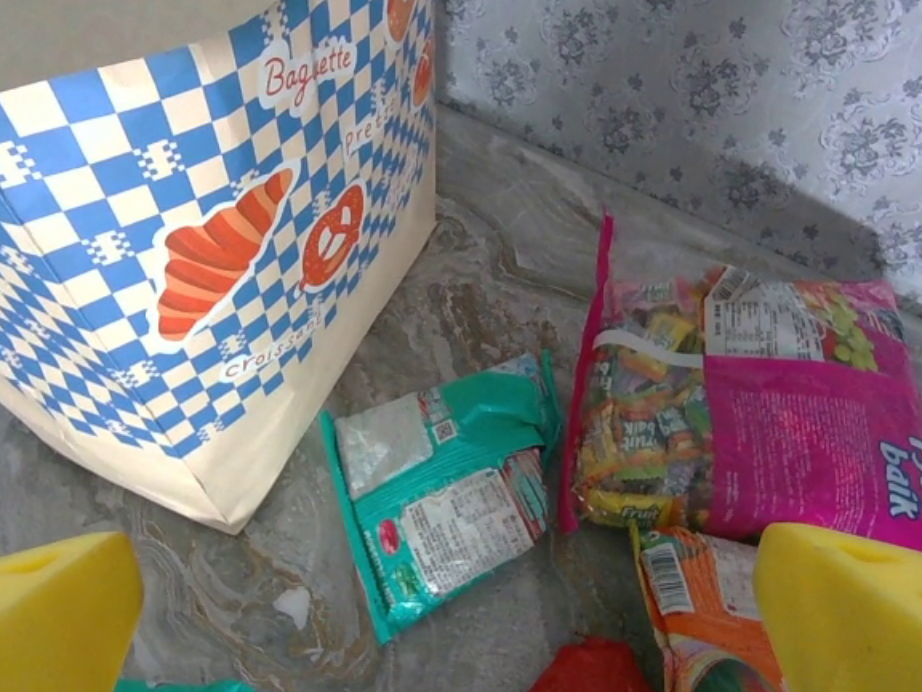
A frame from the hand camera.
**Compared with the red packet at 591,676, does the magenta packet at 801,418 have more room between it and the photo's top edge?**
no

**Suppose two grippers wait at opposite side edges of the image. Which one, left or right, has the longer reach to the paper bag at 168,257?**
right

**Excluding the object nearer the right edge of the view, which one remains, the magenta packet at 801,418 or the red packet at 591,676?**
the red packet

